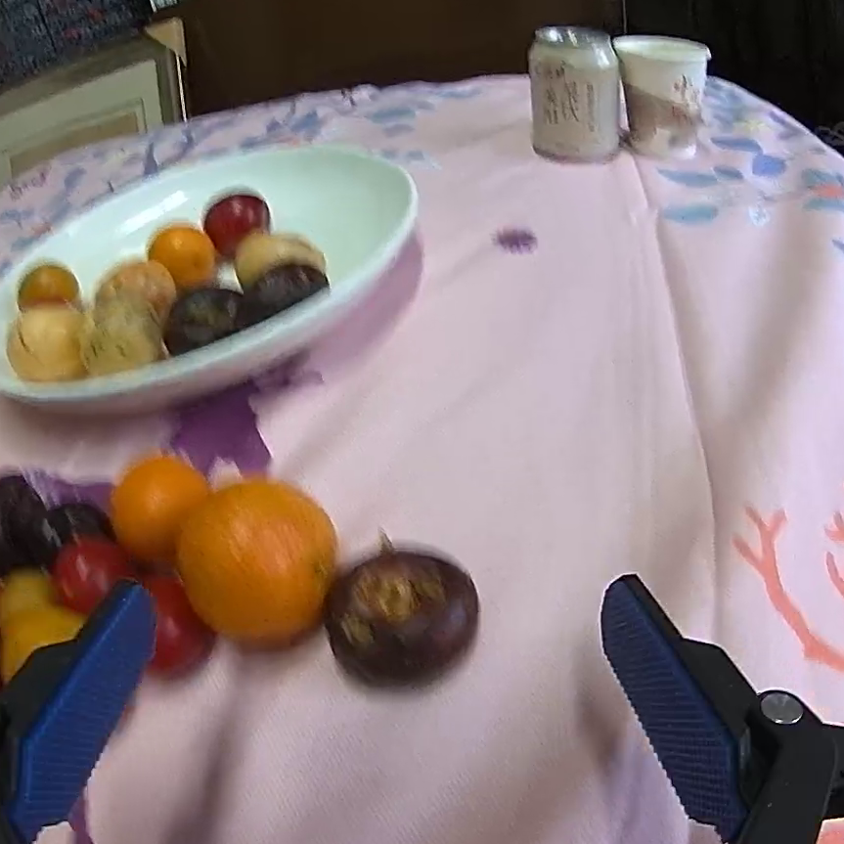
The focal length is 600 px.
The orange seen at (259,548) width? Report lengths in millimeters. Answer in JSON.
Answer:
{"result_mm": 43}
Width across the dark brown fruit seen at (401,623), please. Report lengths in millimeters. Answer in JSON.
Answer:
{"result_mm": 40}
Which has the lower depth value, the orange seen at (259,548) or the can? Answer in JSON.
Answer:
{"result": "orange"}
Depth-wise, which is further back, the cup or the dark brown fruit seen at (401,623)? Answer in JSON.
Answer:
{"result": "cup"}
